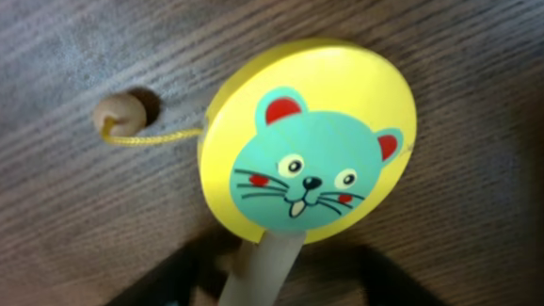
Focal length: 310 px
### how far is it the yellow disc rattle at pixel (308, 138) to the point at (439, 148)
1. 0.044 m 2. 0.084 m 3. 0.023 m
1

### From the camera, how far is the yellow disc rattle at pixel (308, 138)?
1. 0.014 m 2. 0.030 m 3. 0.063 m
3

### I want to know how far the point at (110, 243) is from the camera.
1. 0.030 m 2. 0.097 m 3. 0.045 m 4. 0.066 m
2

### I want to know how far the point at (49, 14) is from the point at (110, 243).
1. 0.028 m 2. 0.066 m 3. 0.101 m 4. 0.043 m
2

